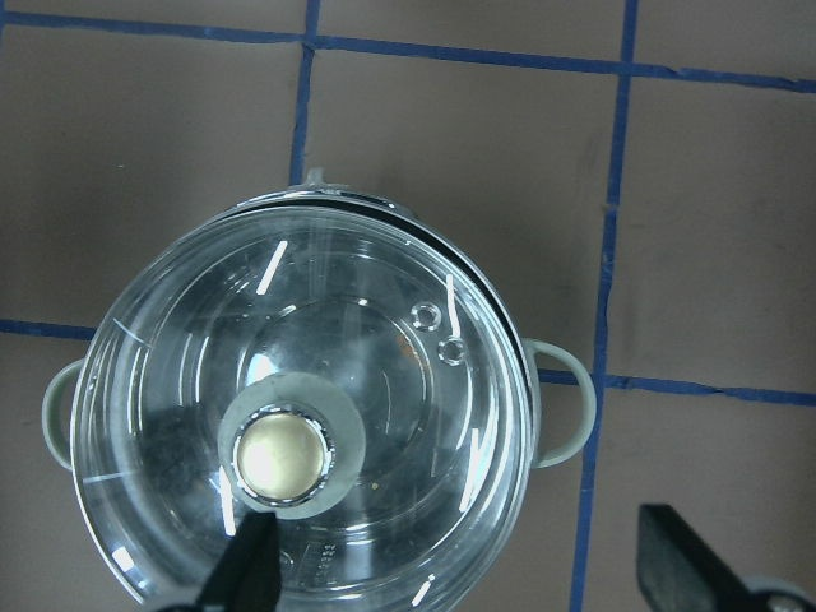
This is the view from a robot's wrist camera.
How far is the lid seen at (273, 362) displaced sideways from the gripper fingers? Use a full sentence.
The side offset from the fingertips to the lid works out to 4.1 inches left.

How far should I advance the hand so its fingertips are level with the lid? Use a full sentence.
For the fingertips to be even with the lid, the arm must advance 9.3 inches.

